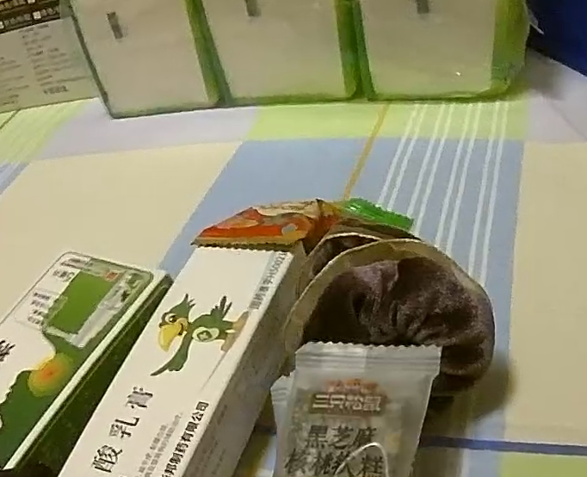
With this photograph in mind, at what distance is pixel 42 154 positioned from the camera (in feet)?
1.290

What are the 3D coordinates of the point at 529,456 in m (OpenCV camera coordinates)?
(0.070, 0.063, 0.174)

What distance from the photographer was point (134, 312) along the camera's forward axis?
209mm

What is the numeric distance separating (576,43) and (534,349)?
0.758 ft

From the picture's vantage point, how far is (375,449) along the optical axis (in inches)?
5.30

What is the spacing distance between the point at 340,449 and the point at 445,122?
0.757 ft

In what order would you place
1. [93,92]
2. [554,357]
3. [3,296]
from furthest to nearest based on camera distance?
1. [93,92]
2. [3,296]
3. [554,357]

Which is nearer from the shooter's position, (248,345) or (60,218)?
(248,345)

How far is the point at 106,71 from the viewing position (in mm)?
386

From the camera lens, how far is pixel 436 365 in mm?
143

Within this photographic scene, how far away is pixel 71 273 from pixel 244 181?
0.110 meters

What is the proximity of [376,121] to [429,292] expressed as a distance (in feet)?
0.599

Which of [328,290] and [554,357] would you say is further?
[554,357]

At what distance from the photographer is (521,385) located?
0.638ft

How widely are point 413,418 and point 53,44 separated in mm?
390

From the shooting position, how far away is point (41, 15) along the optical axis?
0.408 metres

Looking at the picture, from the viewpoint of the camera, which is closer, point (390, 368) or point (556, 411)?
point (390, 368)

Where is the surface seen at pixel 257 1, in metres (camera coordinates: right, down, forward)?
(-0.020, -0.131, 0.337)

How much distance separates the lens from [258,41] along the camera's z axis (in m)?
0.354

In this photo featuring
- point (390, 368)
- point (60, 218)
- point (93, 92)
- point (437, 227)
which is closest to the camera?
point (390, 368)

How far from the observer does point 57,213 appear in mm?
331

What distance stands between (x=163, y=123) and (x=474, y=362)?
27.0cm

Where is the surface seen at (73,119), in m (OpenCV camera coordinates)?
(-0.151, -0.087, 0.426)
